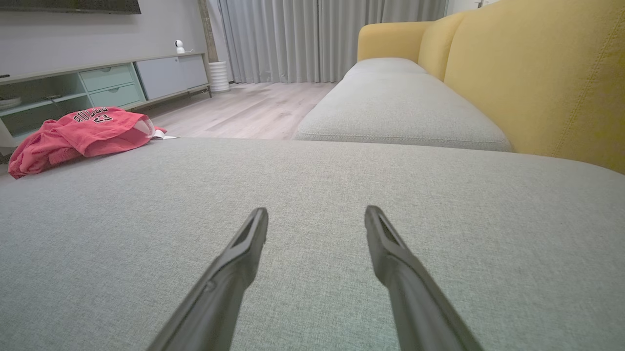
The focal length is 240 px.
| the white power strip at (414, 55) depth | not in frame |
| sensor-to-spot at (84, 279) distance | 21 cm |
